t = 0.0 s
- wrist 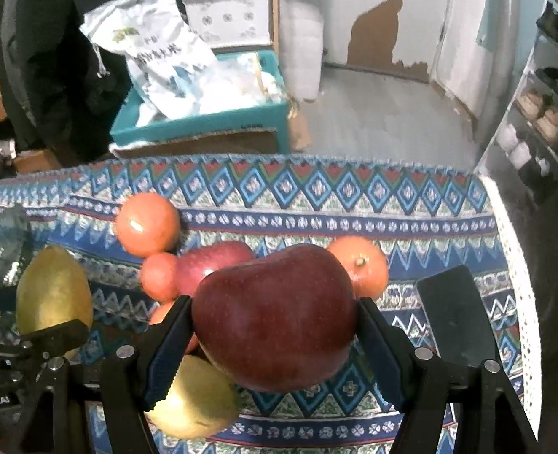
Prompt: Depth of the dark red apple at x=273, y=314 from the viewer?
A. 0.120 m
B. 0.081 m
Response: B

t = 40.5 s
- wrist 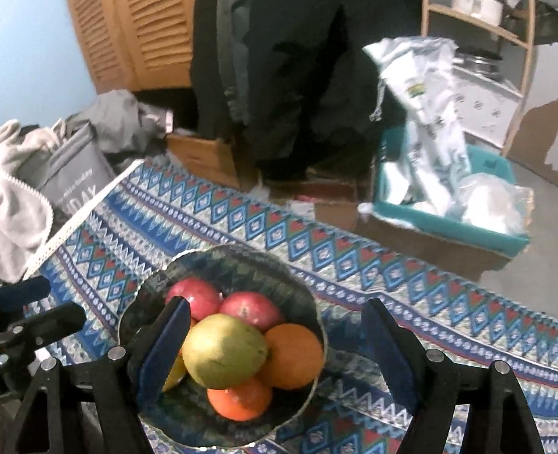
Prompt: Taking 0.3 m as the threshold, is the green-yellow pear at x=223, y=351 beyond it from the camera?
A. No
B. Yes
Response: A

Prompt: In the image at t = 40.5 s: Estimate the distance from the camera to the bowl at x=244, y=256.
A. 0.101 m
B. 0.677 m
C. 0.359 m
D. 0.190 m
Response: C

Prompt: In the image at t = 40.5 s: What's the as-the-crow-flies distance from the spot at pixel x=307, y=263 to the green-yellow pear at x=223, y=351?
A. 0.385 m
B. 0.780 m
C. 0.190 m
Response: C

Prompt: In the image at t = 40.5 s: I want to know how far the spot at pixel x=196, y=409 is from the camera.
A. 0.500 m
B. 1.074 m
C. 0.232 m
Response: C

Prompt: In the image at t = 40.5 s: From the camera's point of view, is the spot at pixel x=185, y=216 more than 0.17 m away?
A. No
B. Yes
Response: B

